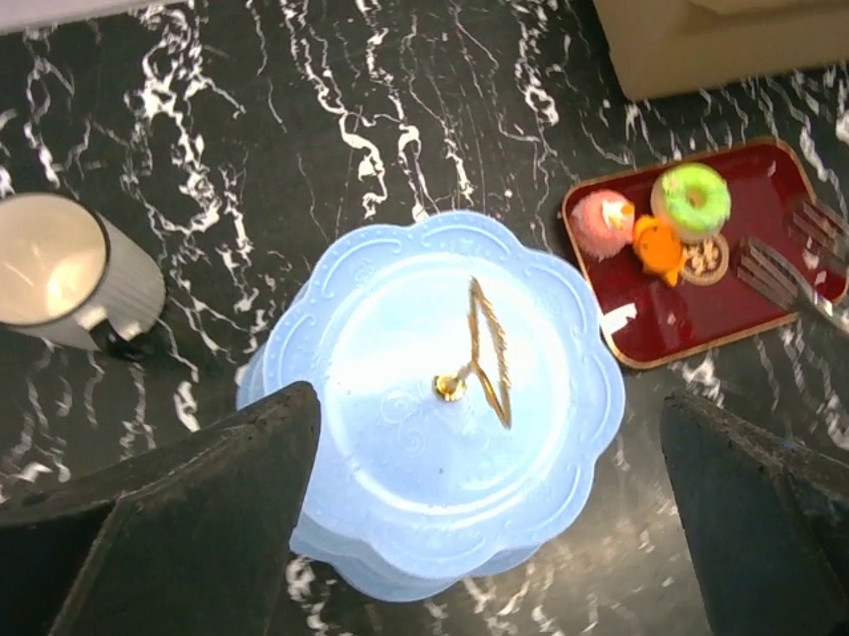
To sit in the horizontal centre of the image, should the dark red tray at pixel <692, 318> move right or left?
left
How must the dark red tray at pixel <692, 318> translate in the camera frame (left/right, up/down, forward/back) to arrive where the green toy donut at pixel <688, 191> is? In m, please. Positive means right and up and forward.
(-0.003, 0.111, 0.000)
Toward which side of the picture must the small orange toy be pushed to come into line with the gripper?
left
